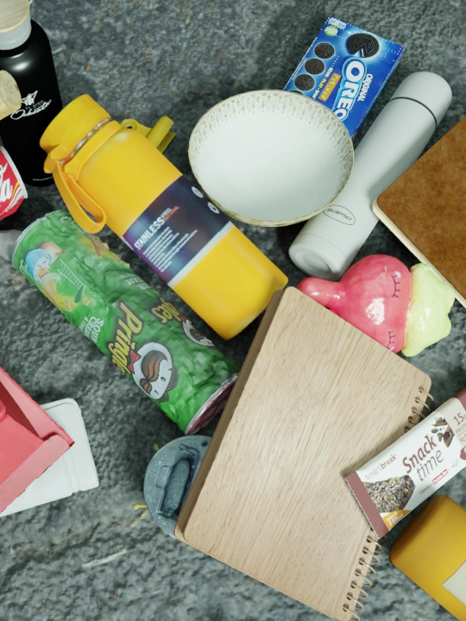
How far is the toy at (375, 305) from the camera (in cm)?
66.9
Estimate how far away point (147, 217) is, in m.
0.626
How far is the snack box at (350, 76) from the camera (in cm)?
77.0
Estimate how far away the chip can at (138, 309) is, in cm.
67.5
